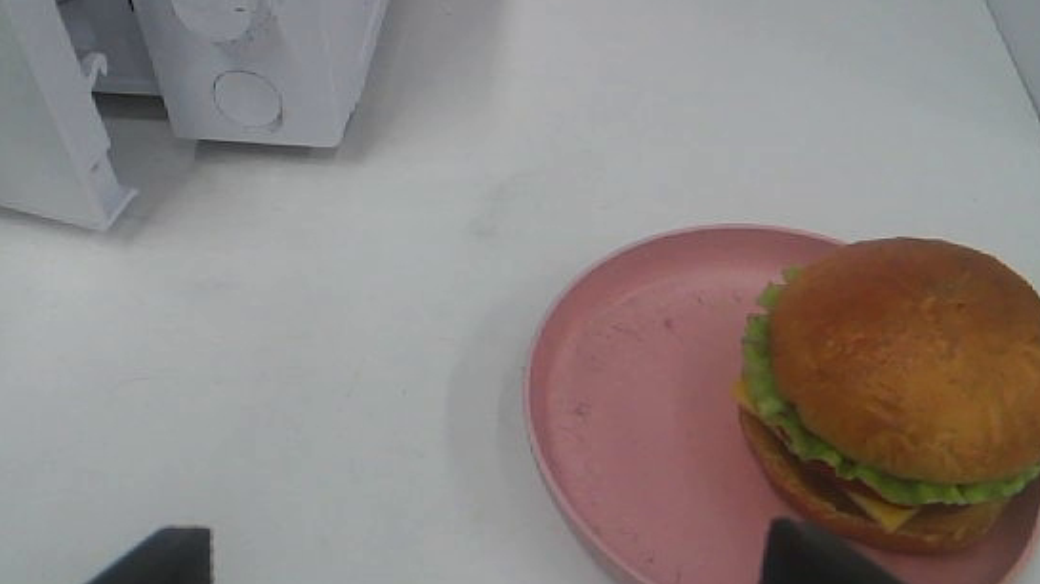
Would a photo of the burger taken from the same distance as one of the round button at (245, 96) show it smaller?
No.
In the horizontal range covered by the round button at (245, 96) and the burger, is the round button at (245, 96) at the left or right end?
Left.
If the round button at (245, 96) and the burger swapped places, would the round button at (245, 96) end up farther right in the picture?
Yes.
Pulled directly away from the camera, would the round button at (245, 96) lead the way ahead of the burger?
Yes.
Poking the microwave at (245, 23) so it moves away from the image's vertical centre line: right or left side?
Right.
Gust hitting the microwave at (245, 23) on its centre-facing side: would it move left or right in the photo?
Left.
